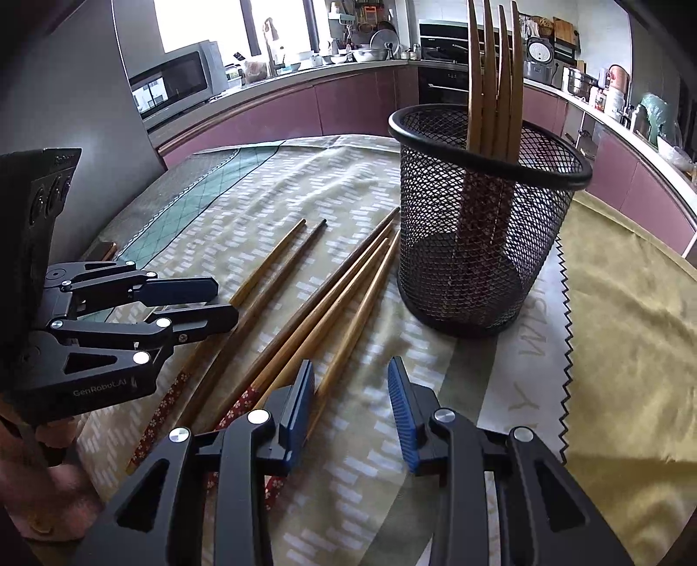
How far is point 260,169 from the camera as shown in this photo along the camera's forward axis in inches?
11.65

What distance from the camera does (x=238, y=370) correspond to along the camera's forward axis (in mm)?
137

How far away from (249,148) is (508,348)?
0.422 meters

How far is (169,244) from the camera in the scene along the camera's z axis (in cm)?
22.6

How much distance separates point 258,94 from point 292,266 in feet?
2.759

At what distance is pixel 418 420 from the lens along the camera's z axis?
0.077m

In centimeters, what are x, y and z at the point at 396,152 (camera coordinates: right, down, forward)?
(5.3, -16.8, 26.6)

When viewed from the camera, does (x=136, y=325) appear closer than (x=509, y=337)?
Yes

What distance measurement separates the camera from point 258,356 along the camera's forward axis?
0.454 feet

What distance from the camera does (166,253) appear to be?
215mm

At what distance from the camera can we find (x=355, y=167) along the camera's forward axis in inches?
10.19

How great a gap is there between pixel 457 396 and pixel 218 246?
0.686 ft

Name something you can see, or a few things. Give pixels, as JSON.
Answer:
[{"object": "yellow cloth", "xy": [631, 304]}]

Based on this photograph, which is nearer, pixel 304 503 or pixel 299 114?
pixel 304 503

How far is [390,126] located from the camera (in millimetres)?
86

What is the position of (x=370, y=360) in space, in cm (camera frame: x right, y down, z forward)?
(1.1, 3.0, 13.3)

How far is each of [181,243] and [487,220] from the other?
258mm
